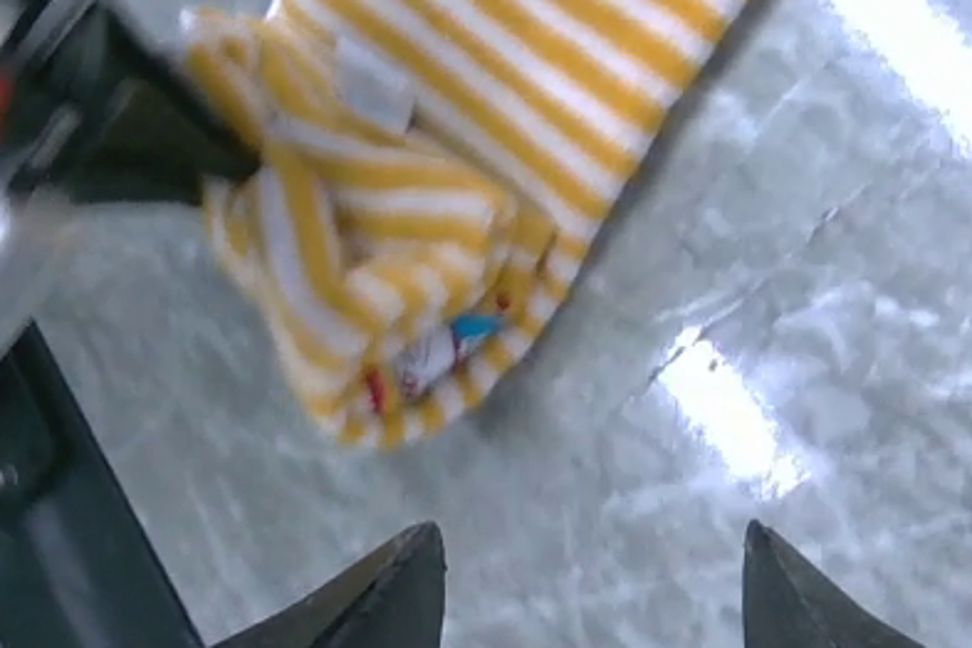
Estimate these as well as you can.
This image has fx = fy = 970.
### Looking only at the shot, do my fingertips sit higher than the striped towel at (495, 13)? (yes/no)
No.

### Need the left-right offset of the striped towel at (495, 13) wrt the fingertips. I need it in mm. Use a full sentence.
In the left-right direction, the striped towel at (495, 13) is displaced from the claw by 39 millimetres to the left.

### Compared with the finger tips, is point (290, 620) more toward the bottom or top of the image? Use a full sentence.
Point (290, 620) is closer to the bottom edge than the finger tips.

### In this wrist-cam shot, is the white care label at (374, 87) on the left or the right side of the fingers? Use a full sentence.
Relative to the end effector, the white care label at (374, 87) falls on the left.

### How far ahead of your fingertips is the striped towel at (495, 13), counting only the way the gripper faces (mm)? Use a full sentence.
Ignoring sideways offset, the striped towel at (495, 13) is ahead of the fingertips along the approach axis by 232 millimetres.

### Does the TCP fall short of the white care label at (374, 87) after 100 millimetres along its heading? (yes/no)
Yes

